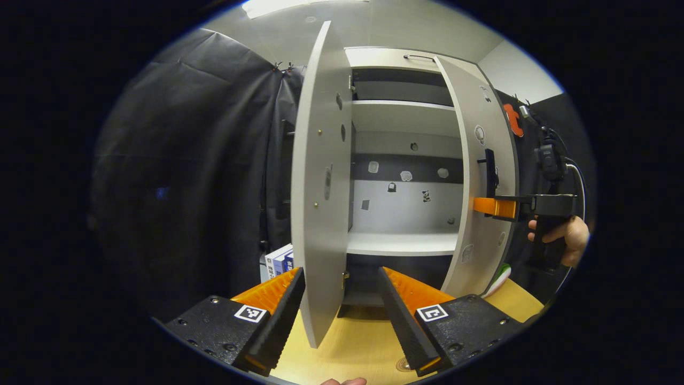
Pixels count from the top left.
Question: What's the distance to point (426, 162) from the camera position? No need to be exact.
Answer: 62 cm

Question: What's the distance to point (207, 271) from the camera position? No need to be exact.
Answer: 50 cm

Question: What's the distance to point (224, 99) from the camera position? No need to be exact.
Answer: 46 cm

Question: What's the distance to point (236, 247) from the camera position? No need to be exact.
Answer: 66 cm

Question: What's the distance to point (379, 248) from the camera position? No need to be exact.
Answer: 42 cm

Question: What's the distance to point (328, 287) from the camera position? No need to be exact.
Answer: 26 cm

